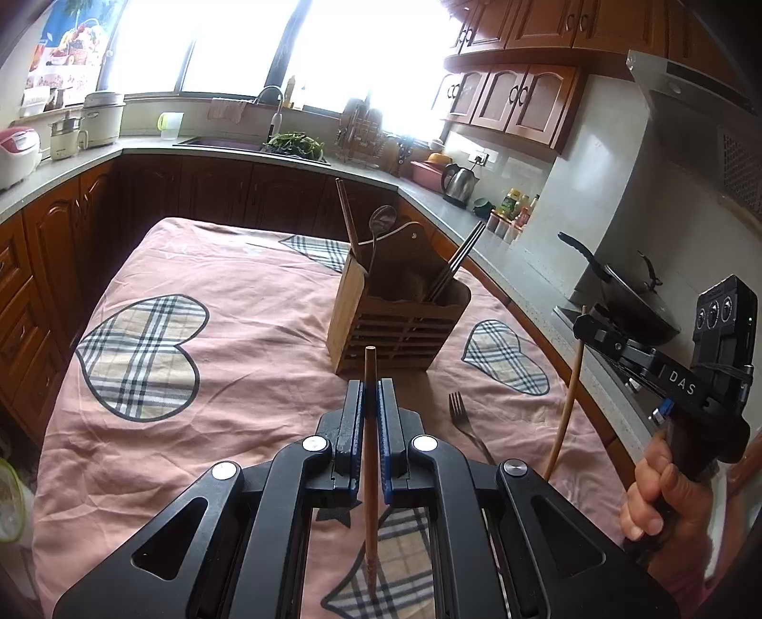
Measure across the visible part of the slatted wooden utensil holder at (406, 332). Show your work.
Physical size ~ 17.8 cm
Edges: (395, 230), (400, 368)
Size in the image = sqrt((400 - 395)**2 + (368 - 230)**2) = 138 px
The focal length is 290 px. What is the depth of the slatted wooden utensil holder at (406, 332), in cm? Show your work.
Depth = focal length * physical size / size in the image = 290 * 17.8 / 138 = 37.4 cm
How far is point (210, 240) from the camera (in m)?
0.510
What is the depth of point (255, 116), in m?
1.389
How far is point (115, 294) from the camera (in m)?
0.315
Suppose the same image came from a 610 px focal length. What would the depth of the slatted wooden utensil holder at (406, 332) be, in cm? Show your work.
Depth = focal length * physical size / size in the image = 610 * 17.8 / 138 = 78.7 cm
